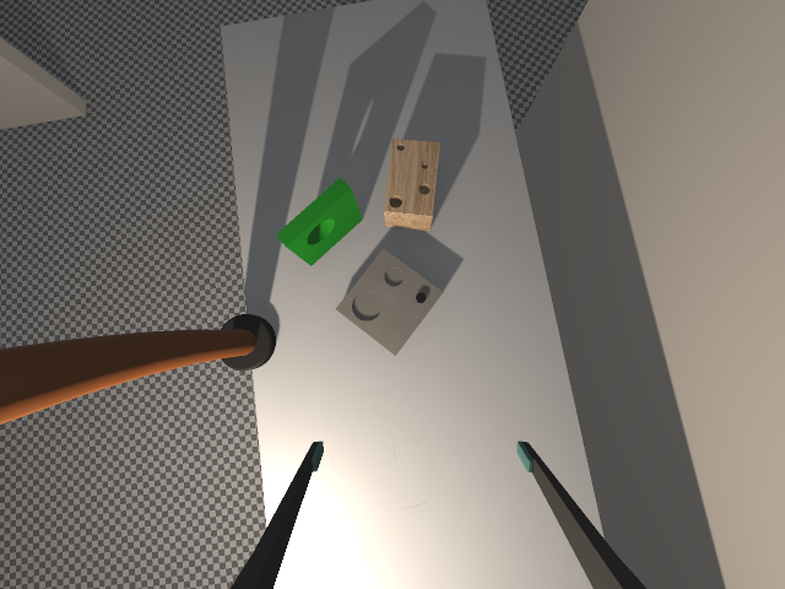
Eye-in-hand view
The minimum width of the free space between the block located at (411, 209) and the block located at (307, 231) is 4.1 cm.
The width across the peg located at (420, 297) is 1.6 cm.
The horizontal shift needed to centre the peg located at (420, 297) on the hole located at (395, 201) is 14.6 cm.
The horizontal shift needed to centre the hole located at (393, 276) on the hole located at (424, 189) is 13.5 cm.
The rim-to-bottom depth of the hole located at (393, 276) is 0.4 cm.
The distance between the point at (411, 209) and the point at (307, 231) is 15.7 cm.
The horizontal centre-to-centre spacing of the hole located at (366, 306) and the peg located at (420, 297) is 8.5 cm.
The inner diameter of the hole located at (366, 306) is 4.6 cm.
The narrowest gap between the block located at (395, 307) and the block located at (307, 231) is 6.8 cm.
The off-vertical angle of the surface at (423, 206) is 90°.
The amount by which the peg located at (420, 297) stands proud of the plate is 0.6 cm.
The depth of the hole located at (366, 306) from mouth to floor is 0.5 cm.
